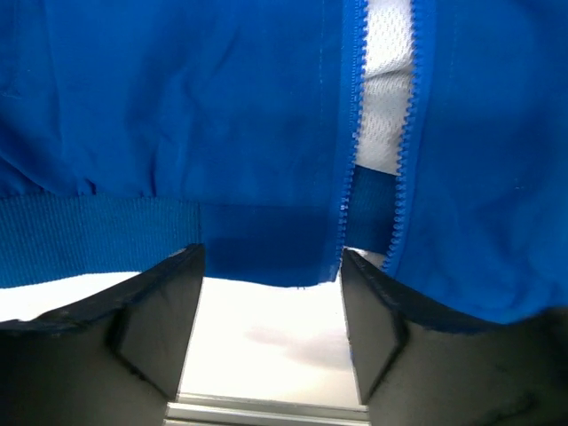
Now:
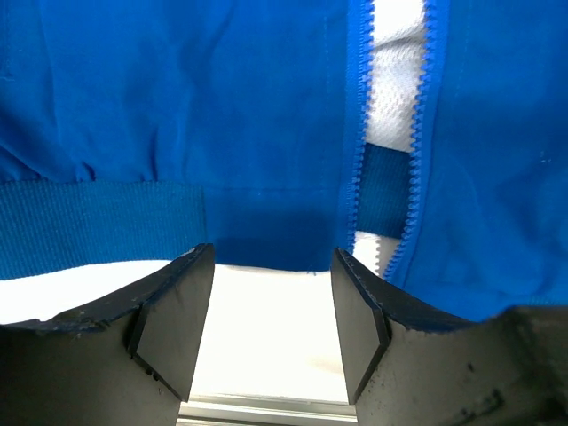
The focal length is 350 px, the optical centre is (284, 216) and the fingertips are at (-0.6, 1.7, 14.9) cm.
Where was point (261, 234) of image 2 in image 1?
[254, 249]
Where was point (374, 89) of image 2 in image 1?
[364, 117]
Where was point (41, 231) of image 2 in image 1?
[42, 242]
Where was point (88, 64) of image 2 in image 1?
[93, 85]
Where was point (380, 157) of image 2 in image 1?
[368, 179]
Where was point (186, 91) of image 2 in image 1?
[186, 114]
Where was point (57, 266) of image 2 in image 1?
[56, 275]
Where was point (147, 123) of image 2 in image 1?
[147, 143]
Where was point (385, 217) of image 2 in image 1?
[371, 235]
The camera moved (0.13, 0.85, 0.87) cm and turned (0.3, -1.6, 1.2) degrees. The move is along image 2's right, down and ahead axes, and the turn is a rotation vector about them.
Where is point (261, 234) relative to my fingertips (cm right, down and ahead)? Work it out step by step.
Same point in image 1: (254, 249)
Lens distortion: small
Without the rotation = (254, 249) rotated by (-0.3, 1.6, -1.2) degrees = (265, 251)
Disparity in y = 251 - 234 = 17 px
Pixels from centre = 251 - 216 = 35 px
Depth = (focal length · move down - pixels from centre · move ahead) / disparity = (350 · 0.85 - 35 · 0.87) / 17 = (297.5 - 30.45) / 17 = 267.05 / 17 = 15.7 cm
Right of the camera = (x - centre x) · depth / focal length = (261 - 284) · 15.7 / 350 = -1.0 cm
Down from the camera = (y - centre y) · depth / focal length = (234 - 216) · 15.7 / 350 = 0.8 cm
Offset = (right, down, depth) - fingertips = (-1.0, 0.8, 15.7) - (-0.6, 1.7, 14.9) = (-0.4, -0.9, 0.8) cm
Between the fingers? maybe
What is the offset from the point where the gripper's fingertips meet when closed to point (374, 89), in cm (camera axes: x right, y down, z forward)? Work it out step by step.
Same point in image 1: (364, 117)
Lens distortion: small
Without the rotation = (364, 117) rotated by (-0.3, 1.6, -1.2) degrees = (372, 117)
Disparity in y = 117 - 89 = 28 px
Pixels from centre = 117 - 216 = -99 px
Depth = (focal length · move down - pixels from centre · move ahead) / disparity = (350 · 0.85 - (-99) · 0.87) / 28 = (297.5 - (-86.13)) / 28 = 383.63 / 28 = 13.7 cm
Right of the camera = (x - centre x) · depth / focal length = (374 - 284) · 13.7 / 350 = 3.5 cm
Down from the camera = (y - centre y) · depth / focal length = (89 - 216) · 13.7 / 350 = -5.0 cm
Offset = (right, down, depth) - fingertips = (3.5, -5.0, 13.7) - (-0.6, 1.7, 14.9) = (4.1, -6.7, -1.2) cm
Between the fingers? no
